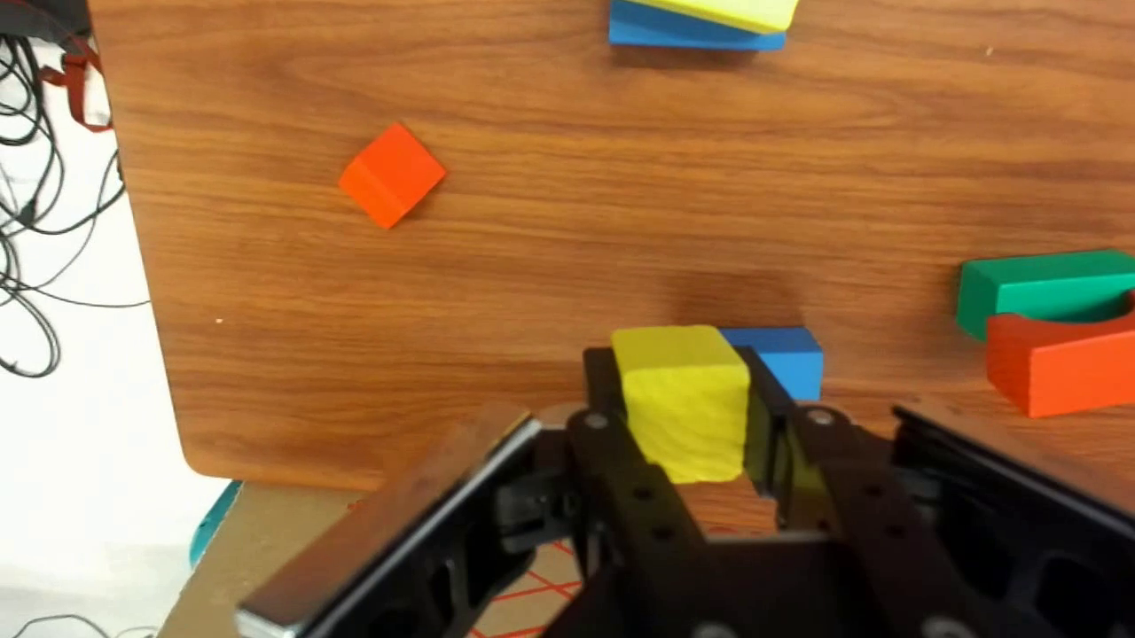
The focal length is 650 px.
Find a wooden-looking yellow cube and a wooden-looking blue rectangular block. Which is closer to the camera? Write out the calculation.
Wooden-looking yellow cube: pixel (682, 377), depth: about 14.9 cm
Wooden-looking blue rectangular block: pixel (792, 357), depth: about 28.8 cm
Comparison: 14.9 < 28.8
Answer: wooden-looking yellow cube
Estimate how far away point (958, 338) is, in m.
0.307
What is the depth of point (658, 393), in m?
0.149
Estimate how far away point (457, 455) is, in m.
0.113
